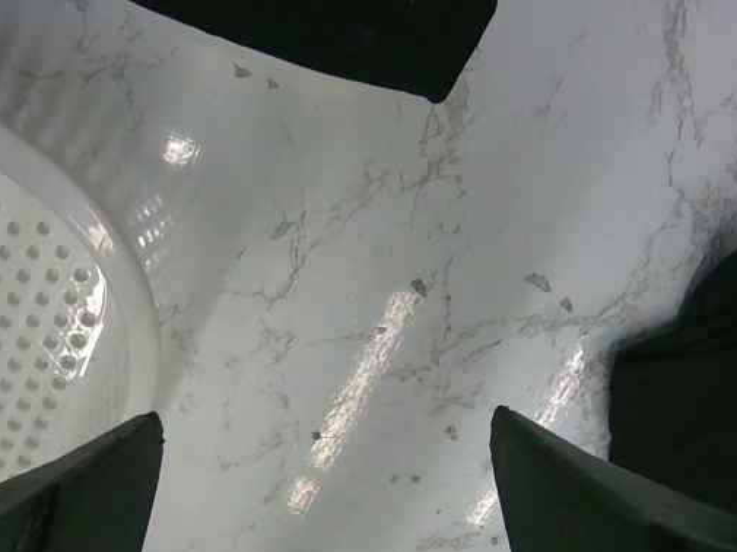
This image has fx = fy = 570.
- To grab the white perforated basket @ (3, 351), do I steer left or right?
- left
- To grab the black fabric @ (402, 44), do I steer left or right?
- right
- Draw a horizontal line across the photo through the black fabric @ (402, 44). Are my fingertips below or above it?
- below
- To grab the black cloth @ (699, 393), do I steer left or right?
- right
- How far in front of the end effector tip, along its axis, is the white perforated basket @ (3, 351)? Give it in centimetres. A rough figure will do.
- 9 centimetres
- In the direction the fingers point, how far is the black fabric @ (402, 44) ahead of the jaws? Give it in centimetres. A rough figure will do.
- 12 centimetres
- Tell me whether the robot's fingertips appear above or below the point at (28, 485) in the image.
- above
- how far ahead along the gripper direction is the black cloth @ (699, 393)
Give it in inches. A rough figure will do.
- 3 inches
